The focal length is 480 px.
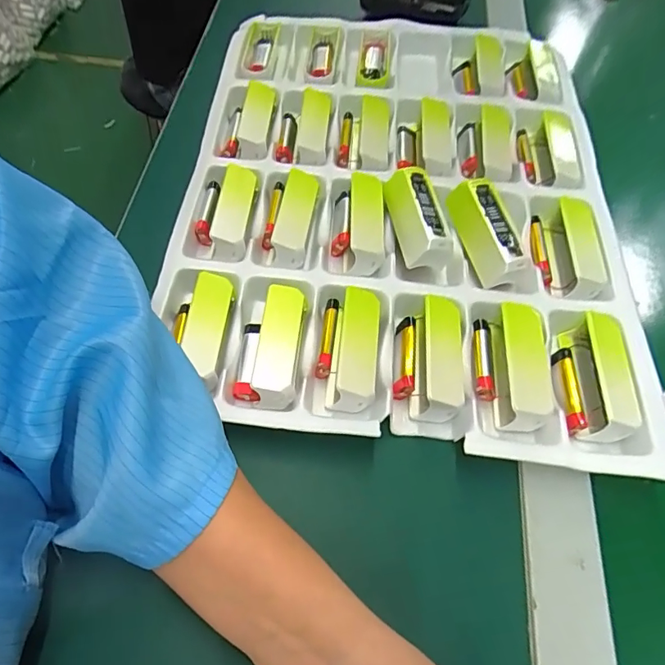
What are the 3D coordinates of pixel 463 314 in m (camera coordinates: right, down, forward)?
(0.082, -0.006, 0.339)

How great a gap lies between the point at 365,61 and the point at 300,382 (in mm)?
349

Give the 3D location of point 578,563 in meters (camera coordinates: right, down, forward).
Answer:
(0.132, 0.128, 0.268)

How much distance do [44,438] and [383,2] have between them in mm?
586

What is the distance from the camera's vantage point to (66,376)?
188 mm

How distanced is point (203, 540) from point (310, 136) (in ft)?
1.115

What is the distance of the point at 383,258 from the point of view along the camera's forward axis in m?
0.363

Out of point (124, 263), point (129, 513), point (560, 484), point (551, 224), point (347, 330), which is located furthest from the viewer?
point (551, 224)

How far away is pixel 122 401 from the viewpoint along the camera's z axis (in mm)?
195

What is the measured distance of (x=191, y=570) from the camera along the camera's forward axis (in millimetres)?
192

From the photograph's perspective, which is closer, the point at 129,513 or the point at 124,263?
the point at 129,513

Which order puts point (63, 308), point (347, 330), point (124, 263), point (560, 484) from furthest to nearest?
point (347, 330) → point (560, 484) → point (124, 263) → point (63, 308)

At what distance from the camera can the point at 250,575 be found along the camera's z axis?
18.6 centimetres

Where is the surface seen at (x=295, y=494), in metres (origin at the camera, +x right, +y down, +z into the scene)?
(-0.024, 0.101, 0.281)

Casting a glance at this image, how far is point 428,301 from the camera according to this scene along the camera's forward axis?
0.338 meters

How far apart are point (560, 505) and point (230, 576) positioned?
0.646ft

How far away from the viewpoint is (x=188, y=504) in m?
0.194

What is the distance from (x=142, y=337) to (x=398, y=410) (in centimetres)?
16.4

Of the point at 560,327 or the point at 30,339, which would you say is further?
the point at 560,327

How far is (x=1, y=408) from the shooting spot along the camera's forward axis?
0.168 metres

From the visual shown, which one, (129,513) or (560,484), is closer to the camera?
(129,513)

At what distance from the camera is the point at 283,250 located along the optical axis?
1.156 feet

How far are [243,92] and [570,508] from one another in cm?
41.6
